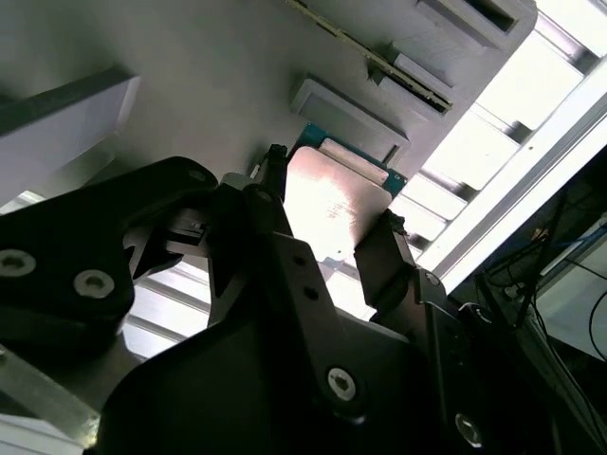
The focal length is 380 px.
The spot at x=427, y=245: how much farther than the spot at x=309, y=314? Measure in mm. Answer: about 159 millimetres
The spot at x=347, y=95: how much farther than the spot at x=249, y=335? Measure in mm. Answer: about 104 millimetres
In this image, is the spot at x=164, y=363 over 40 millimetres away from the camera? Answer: yes
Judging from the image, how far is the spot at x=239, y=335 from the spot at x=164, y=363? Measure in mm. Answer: about 15 millimetres
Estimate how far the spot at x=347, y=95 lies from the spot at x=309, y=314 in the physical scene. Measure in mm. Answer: about 132 millimetres
